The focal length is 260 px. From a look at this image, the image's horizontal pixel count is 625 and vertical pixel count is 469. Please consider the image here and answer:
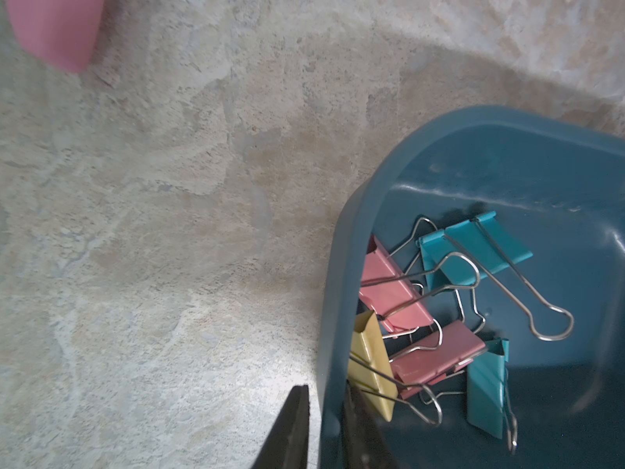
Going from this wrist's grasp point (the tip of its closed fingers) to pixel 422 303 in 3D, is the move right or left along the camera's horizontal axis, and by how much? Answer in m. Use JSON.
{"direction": "right", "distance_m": 0.055}

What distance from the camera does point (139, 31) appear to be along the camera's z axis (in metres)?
0.115

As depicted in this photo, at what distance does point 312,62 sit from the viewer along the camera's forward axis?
12.7 cm

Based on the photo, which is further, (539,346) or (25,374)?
(539,346)

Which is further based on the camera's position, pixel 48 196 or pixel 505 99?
pixel 505 99

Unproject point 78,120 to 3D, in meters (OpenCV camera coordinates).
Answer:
(-0.096, -0.044, 0.116)

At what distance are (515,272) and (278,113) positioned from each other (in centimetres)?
15.7

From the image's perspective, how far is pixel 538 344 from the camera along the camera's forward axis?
0.164m

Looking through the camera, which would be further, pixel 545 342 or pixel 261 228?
pixel 545 342

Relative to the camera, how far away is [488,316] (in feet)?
0.507

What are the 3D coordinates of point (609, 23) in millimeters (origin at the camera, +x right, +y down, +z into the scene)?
(180, -120, 149)

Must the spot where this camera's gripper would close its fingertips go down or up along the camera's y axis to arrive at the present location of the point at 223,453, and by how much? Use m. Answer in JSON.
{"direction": "down", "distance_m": 0.057}

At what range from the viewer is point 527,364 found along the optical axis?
0.538 feet

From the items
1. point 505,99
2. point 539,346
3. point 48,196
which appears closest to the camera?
point 48,196

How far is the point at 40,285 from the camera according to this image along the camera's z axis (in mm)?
121

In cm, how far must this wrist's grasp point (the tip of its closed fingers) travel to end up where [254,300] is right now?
5.9

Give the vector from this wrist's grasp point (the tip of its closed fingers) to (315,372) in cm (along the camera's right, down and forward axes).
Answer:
(-0.5, 1.9, 4.9)

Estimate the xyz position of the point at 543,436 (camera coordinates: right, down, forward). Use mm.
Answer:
(142, 116, 149)

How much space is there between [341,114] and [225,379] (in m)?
0.139

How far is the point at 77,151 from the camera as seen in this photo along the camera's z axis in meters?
0.117

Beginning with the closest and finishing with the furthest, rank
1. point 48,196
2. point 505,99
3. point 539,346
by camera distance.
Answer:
point 48,196 → point 505,99 → point 539,346

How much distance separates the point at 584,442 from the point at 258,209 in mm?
234

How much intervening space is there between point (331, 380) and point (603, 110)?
22.7 centimetres

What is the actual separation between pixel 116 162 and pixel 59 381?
9.6 cm

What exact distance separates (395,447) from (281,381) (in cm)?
9.3

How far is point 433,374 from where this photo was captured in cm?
13.6

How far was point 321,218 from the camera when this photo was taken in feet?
0.446
